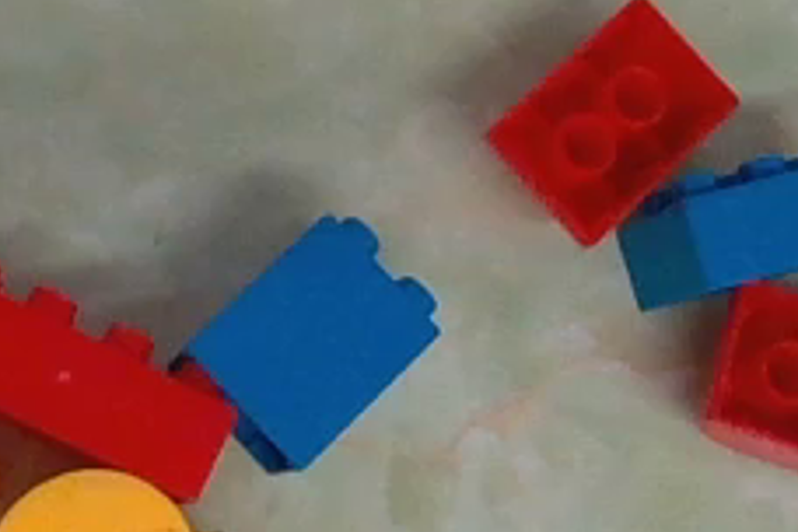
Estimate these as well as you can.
### Left or right: which direction should I push the red bar to widen its gap from the photo's centre line?
left

### From the camera, which is not to the right of the other, the red bar or the blue block at (309, 341)?
the red bar

